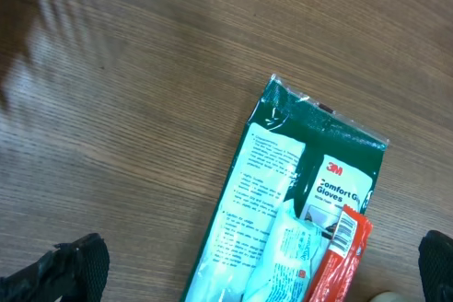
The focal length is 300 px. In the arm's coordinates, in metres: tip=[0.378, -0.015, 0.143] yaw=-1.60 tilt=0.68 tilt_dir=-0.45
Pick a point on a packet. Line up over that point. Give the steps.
Packet: pixel (307, 160)
Spot straight below the gripper: (201, 214)
Error right in the picture ~ 0.088 m
Error up in the picture ~ 0.047 m
Picture right, in the arm's axes = (cos(yaw), sin(yaw)) = (cos(-1.60), sin(-1.60)) = (-0.029, -1.000)
Picture up, in the arm's axes = (-sin(yaw), cos(yaw)) = (1.000, -0.029)
Move = error right * picture right + error up * picture up = 0.088 * (-0.029, -1.000) + 0.047 * (1.000, -0.029) = (0.044, -0.089) m
Goal = tip + move = (0.378, -0.015) + (0.044, -0.089) = (0.422, -0.104) m
Distance to move = sqrt(0.044**2 + (-0.089)**2) = 0.099 m
Lined up before moving (within 0.02 m)? 0.099 >= 0.02, so no
